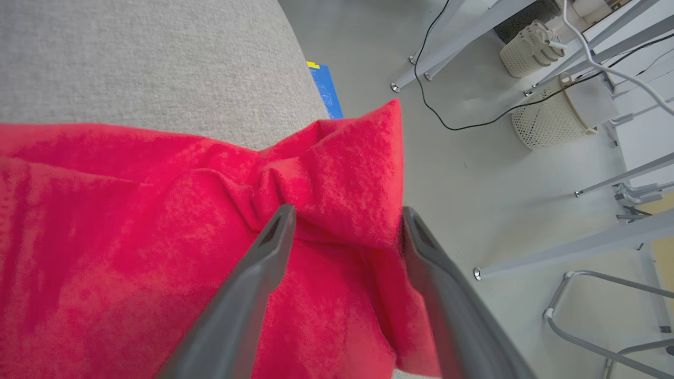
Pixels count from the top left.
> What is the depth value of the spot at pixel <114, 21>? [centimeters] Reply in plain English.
The camera sees the spot at pixel <114, 21> at a depth of 15.0 cm.
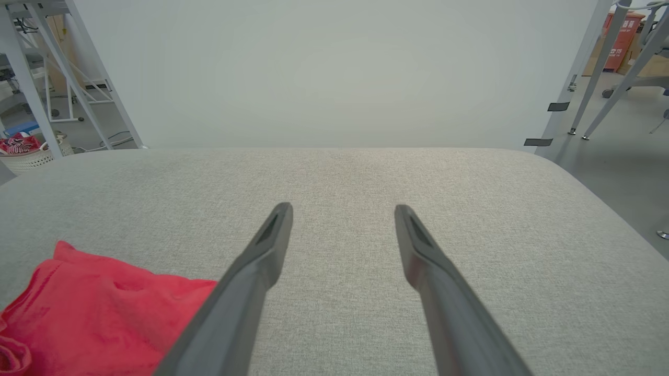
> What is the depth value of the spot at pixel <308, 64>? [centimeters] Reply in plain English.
The camera sees the spot at pixel <308, 64> at a depth of 61.4 cm.
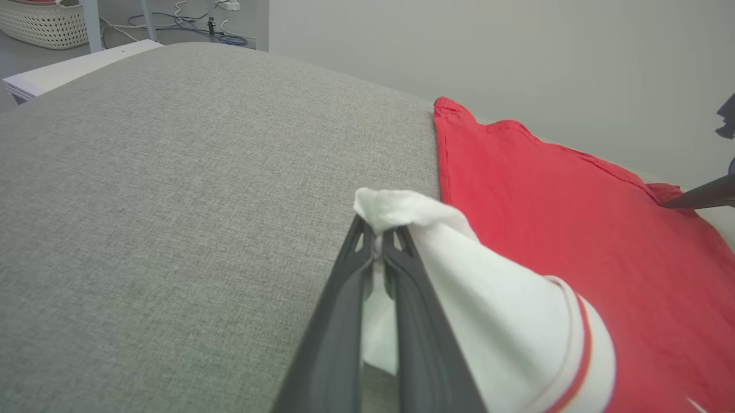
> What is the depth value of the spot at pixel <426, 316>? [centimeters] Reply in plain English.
The camera sees the spot at pixel <426, 316> at a depth of 6.4 cm.
